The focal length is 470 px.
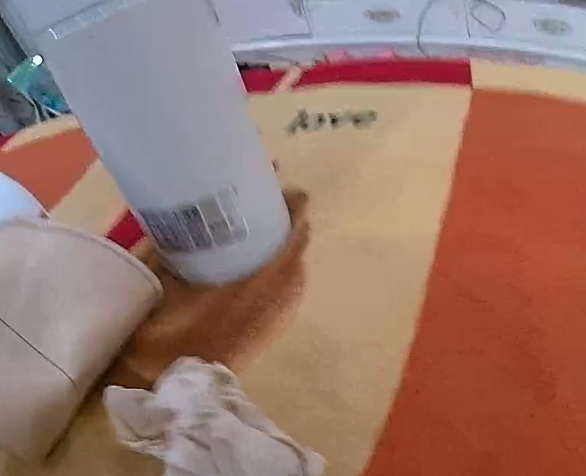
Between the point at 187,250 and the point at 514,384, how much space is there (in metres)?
0.131

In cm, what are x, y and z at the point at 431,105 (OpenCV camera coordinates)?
(8.2, -8.3, 26.9)

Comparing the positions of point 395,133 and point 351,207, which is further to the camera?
point 395,133

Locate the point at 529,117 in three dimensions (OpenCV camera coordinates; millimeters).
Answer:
(133, -78, 242)

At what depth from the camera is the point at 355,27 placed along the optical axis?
1505 mm

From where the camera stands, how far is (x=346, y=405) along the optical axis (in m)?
0.138

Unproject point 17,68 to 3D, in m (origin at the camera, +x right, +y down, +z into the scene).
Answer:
(-1.311, -0.969, 2.009)

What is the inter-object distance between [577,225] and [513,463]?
0.109m

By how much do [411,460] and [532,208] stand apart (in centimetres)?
12.2

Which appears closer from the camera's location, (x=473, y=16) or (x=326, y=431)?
(x=326, y=431)

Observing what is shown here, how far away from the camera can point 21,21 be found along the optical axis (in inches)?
5.10

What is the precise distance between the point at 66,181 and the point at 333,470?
0.307m

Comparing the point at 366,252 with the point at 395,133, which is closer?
the point at 366,252

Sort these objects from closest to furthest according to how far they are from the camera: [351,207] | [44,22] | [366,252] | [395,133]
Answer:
[44,22] < [366,252] < [351,207] < [395,133]

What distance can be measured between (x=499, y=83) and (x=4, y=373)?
0.312 m

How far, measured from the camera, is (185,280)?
0.201 m

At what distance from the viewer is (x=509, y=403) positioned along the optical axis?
124mm

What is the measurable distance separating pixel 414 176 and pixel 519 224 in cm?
5.6

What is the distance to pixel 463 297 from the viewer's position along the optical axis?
0.158m

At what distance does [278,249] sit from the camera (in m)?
0.202

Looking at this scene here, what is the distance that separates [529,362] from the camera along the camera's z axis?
132mm

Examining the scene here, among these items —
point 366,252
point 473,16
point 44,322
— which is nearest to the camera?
point 44,322

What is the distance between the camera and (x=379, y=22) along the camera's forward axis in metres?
1.451
